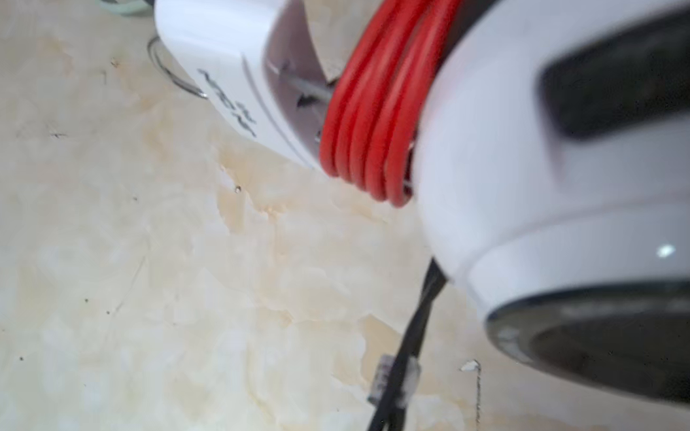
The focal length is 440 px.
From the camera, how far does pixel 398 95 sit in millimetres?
81

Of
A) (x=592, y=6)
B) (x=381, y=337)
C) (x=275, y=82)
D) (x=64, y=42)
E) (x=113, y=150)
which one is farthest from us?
(x=64, y=42)

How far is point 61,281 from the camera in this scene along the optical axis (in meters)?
0.247

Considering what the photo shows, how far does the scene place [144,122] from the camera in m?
0.275

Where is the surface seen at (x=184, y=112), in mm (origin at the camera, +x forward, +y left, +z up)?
(269, 96, 57)

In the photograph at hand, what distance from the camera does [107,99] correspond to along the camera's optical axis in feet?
0.955

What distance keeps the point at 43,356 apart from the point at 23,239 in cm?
7.6

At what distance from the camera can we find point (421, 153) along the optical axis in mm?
77

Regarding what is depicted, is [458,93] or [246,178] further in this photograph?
[246,178]

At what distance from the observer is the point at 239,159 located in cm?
24.6

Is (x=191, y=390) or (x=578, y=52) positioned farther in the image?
(x=191, y=390)

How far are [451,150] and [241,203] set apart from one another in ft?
0.596

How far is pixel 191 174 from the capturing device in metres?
0.250

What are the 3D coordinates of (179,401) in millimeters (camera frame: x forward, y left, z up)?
(202, 80, -84)

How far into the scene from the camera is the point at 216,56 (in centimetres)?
9.3

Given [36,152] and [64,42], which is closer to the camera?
[36,152]

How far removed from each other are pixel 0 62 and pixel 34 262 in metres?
0.172

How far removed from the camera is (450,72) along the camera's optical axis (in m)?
0.070

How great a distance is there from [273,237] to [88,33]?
219mm

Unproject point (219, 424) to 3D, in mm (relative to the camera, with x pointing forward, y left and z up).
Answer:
(193, 58, -90)

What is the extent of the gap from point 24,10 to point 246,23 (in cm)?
37.0

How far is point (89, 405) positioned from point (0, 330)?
0.270 feet

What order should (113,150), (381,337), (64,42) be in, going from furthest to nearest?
(64,42), (113,150), (381,337)
